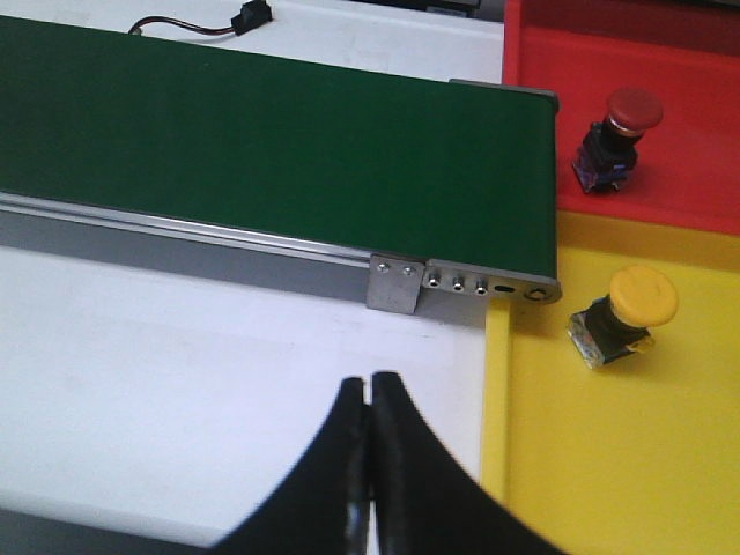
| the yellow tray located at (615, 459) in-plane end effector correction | right: 5.8 inches and down: 6.4 inches |
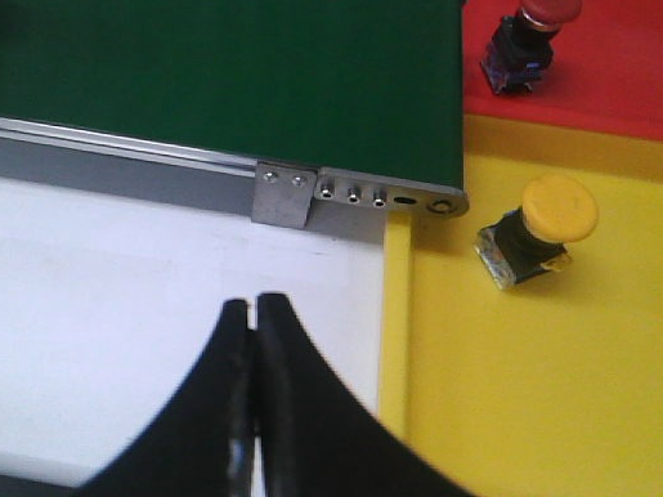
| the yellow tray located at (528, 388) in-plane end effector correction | right: 5.8 inches and down: 6.4 inches |
